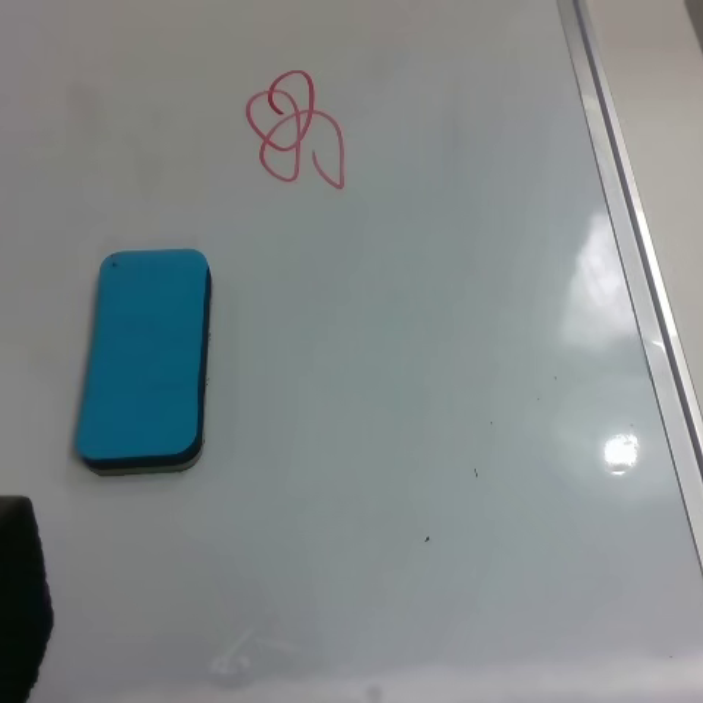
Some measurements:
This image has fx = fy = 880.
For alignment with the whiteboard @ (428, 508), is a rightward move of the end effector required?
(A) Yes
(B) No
A

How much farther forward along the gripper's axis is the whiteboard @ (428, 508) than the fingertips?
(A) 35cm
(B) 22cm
B

